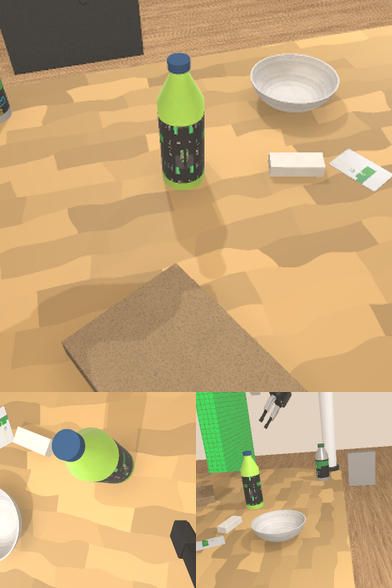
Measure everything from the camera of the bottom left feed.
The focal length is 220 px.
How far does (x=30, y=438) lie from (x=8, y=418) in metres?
0.092

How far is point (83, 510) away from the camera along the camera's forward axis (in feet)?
1.400

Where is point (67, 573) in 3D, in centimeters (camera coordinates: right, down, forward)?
(-6.1, 16.4, 43.8)

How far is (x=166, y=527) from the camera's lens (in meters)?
0.381

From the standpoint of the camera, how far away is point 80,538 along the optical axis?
429mm

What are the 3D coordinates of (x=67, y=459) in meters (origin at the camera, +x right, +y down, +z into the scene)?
(-0.029, -0.029, 0.209)

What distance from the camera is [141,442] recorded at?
393mm

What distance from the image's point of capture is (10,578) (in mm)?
480

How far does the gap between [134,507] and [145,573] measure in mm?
115

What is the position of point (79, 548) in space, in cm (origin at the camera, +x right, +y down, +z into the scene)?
(-3.7, 11.2, 43.0)

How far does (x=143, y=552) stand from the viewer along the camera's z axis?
393mm

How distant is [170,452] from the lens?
37.8 cm

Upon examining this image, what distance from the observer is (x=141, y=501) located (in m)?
0.394

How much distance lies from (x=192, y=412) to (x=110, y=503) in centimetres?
20.3

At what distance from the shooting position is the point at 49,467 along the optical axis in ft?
1.476
